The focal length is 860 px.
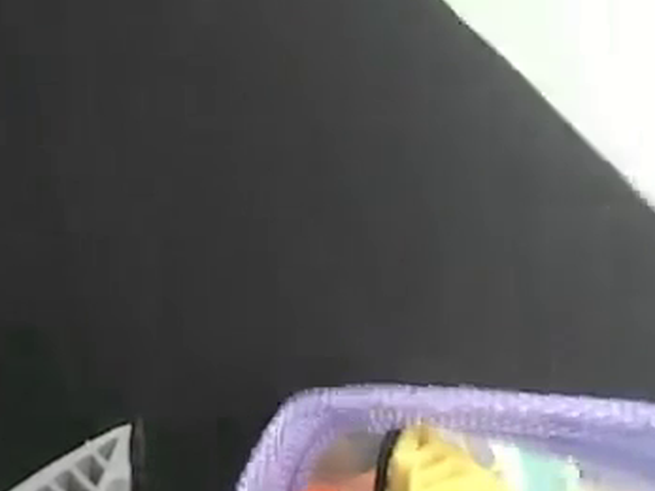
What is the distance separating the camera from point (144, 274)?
0.215 meters

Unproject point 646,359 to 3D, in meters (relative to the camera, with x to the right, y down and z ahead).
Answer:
(0.156, 0.057, 0.456)

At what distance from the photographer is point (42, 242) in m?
0.194

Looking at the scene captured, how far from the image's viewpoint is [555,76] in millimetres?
927

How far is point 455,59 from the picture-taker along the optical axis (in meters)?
0.400

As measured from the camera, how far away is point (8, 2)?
0.686 feet

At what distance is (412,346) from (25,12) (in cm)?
16.5

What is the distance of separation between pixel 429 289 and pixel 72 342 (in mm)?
159

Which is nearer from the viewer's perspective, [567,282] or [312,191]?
[312,191]

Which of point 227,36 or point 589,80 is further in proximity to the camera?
point 589,80

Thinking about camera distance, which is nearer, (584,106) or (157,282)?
(157,282)

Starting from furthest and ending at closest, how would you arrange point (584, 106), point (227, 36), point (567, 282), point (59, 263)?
1. point (584, 106)
2. point (567, 282)
3. point (227, 36)
4. point (59, 263)

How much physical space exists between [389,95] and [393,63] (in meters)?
0.018

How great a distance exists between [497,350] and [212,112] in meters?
0.154

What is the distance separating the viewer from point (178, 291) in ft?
0.729

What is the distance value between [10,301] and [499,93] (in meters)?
0.299

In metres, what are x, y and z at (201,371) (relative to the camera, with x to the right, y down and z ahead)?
(-0.032, 0.033, 0.219)

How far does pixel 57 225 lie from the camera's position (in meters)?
0.198

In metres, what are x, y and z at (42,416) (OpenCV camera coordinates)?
(-0.061, 0.037, 0.179)

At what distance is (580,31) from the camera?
929mm

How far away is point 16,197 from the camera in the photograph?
7.56 inches

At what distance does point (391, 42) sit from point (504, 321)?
12.1cm

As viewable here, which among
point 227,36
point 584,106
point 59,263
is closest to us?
point 59,263
